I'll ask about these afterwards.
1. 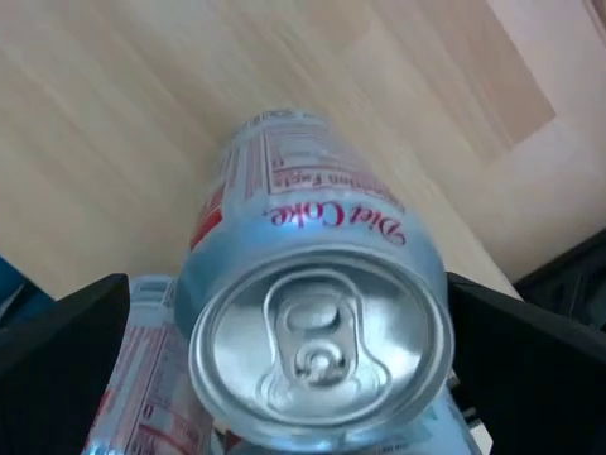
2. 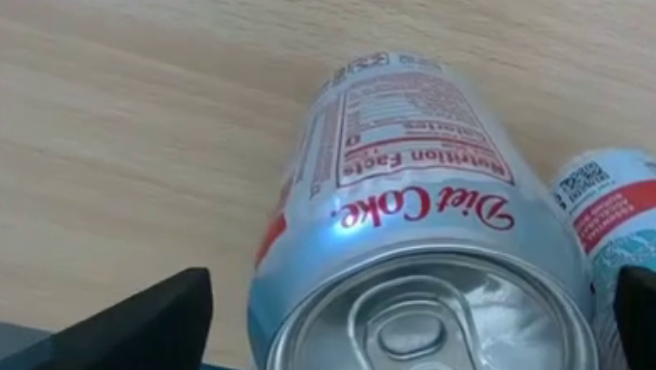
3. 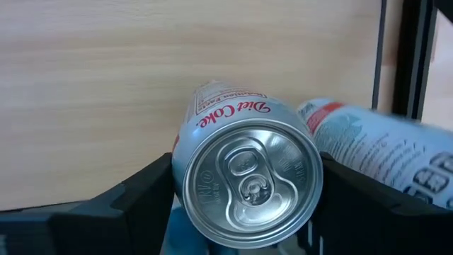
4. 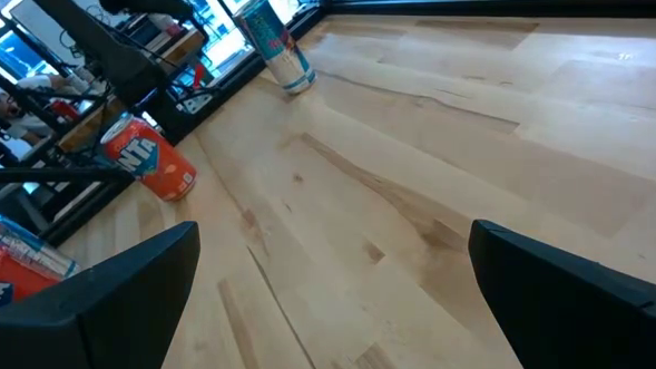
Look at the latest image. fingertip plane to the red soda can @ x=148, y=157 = 0.36 m.
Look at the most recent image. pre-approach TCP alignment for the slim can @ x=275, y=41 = Left 0.05 m / up 0.06 m.
